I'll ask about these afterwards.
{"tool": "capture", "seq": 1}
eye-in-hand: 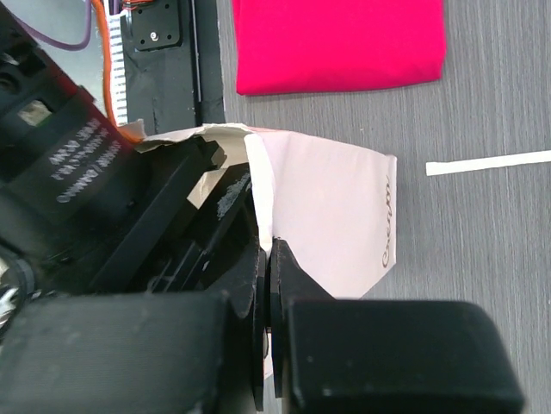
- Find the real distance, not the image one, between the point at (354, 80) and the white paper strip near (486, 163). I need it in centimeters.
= 17.9
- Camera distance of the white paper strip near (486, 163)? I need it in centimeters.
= 38.2
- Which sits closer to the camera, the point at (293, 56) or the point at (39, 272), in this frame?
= point at (39, 272)
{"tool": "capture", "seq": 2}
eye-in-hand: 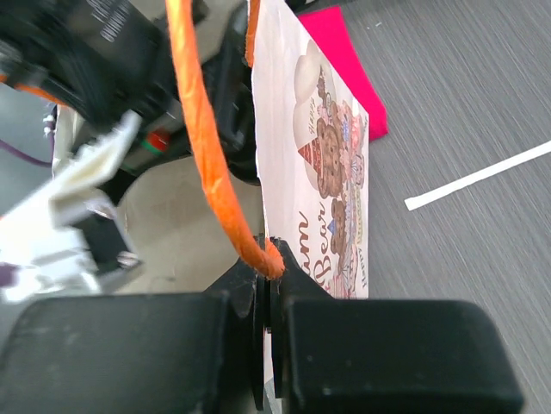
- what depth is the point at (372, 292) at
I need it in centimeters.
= 41.2
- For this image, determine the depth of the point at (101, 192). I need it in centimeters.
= 13.1
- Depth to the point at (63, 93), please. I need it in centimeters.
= 14.5
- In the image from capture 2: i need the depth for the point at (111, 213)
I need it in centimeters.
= 12.9
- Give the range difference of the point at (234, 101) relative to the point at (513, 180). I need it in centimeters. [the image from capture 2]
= -28.1
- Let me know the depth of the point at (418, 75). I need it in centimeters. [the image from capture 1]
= 37.9
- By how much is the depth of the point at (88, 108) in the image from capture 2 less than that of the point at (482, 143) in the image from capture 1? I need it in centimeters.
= 23.9
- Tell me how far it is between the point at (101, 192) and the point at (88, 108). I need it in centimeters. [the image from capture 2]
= 4.1
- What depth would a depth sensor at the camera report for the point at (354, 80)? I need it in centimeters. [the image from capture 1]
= 39.4
